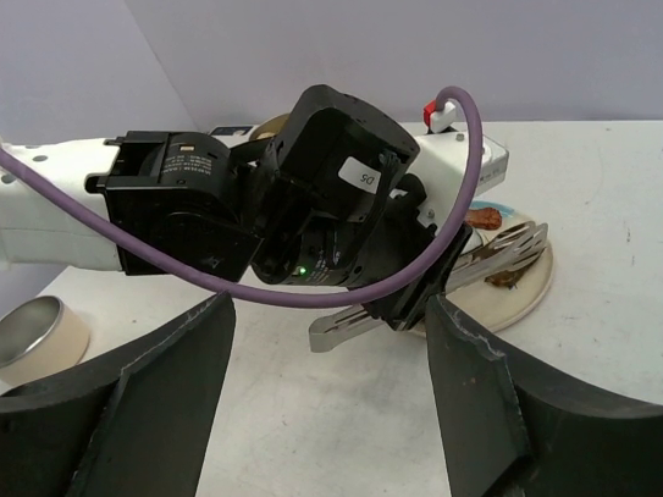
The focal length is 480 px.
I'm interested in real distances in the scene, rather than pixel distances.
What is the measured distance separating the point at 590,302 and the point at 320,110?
0.358 meters

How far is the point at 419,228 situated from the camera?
0.339 metres

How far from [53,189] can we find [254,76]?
2.466ft

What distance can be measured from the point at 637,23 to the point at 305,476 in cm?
63.9

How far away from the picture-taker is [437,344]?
13.1 cm

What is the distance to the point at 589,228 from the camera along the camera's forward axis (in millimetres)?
525

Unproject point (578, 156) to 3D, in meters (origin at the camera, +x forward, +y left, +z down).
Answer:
(0.621, -0.328, -0.122)

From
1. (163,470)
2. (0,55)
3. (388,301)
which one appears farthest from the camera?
(0,55)

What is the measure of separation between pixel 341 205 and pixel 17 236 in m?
0.173

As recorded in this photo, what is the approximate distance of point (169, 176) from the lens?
24.8 centimetres

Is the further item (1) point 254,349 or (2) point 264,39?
(2) point 264,39

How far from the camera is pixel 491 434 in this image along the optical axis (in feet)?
0.271

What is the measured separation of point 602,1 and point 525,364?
651 mm

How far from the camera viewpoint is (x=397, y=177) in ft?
0.880

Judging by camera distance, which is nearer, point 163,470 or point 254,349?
point 163,470

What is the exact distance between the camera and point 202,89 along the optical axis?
1020mm

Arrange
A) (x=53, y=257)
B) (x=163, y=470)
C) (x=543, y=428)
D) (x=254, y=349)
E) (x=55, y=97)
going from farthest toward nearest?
1. (x=55, y=97)
2. (x=254, y=349)
3. (x=53, y=257)
4. (x=163, y=470)
5. (x=543, y=428)

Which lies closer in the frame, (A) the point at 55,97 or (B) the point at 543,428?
(B) the point at 543,428

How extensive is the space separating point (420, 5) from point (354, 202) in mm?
533

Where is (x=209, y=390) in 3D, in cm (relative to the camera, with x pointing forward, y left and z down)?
(12.7, 3.2, 3.7)

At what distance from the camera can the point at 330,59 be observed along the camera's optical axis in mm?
820

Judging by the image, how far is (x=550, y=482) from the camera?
5.9 centimetres

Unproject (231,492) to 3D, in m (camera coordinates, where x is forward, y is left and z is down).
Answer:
(0.437, 0.092, 0.224)
